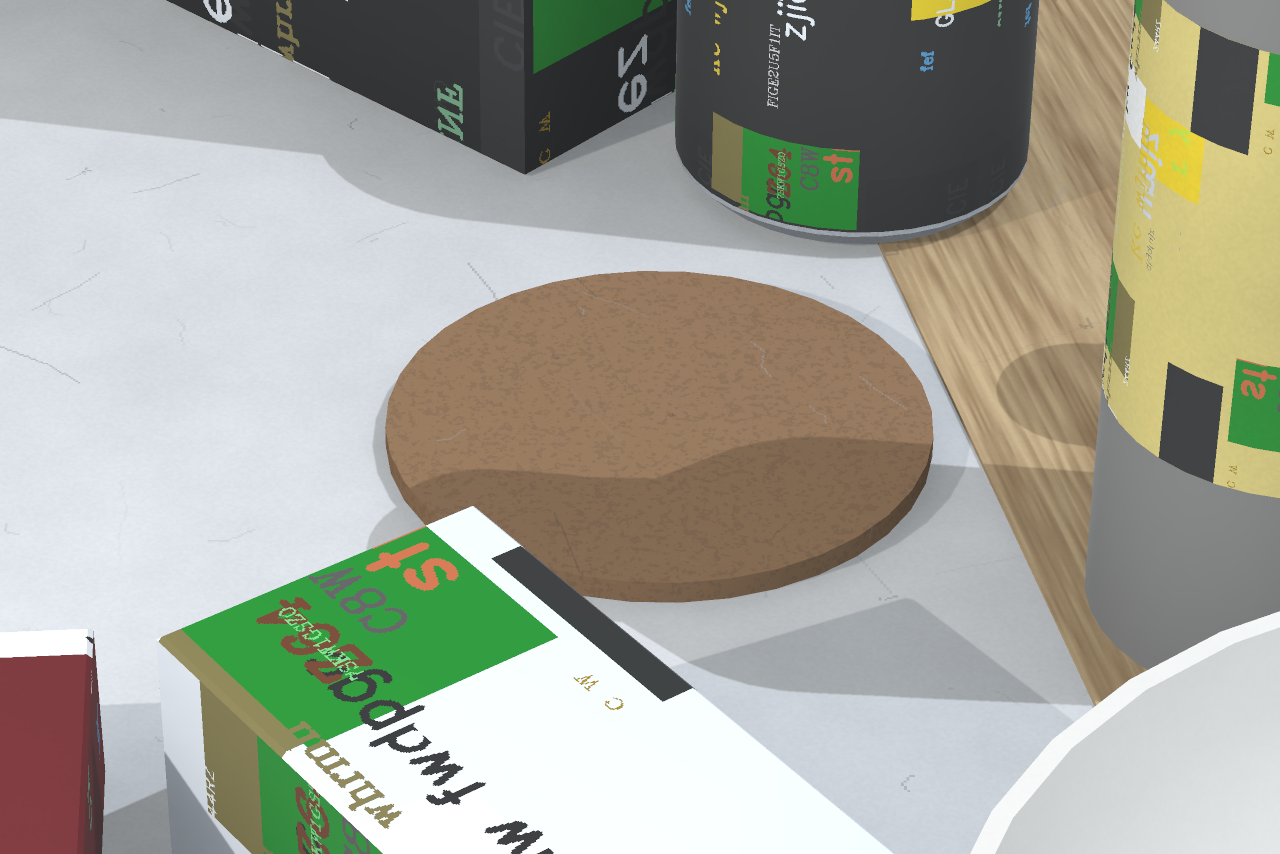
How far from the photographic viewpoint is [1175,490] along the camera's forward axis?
2.094 feet

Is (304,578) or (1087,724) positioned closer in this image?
(1087,724)

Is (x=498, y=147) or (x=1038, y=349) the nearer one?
(x=1038, y=349)

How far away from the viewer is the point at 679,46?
76.6cm

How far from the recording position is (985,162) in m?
0.76

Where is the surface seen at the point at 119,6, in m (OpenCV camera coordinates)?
(-0.104, -0.084, 0.834)

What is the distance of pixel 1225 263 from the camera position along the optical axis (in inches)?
24.06

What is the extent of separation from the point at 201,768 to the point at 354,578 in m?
0.04

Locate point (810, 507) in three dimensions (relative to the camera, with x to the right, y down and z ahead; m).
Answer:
(0.028, 0.013, 0.689)

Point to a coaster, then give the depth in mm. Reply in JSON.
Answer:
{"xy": [664, 433], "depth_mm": 707}

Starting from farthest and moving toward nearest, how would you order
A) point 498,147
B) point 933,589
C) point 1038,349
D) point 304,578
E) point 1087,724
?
1. point 498,147
2. point 1038,349
3. point 933,589
4. point 304,578
5. point 1087,724

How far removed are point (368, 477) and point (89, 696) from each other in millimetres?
105

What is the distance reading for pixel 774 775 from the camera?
0.57 metres

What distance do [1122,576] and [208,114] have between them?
0.751ft

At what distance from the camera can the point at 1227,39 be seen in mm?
592

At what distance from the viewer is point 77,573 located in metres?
0.68

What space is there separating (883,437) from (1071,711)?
0.07 metres

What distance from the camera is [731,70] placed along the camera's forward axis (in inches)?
29.45
